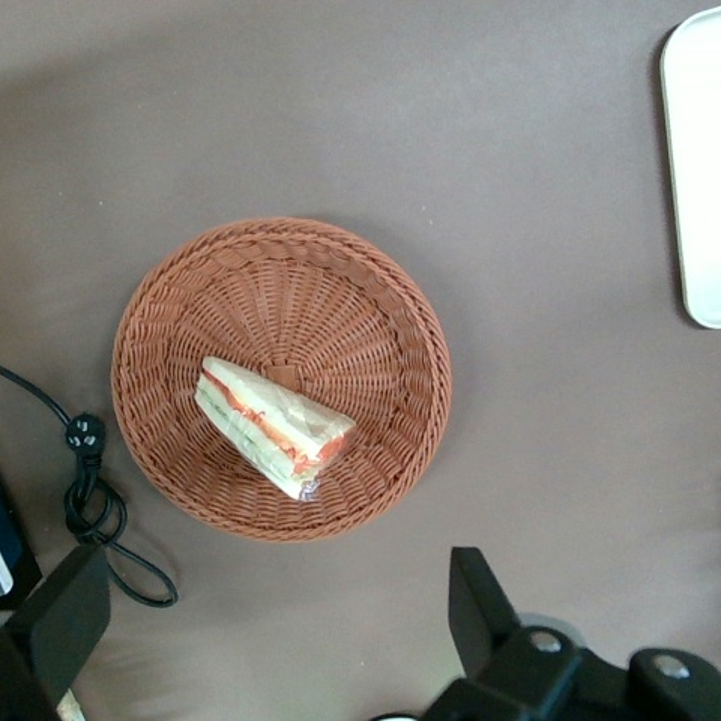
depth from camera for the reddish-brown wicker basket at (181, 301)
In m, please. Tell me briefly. Roughly 0.51 m from the viewpoint.
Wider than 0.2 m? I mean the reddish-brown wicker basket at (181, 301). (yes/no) yes
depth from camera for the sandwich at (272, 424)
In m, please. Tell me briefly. Maybe 0.46 m.
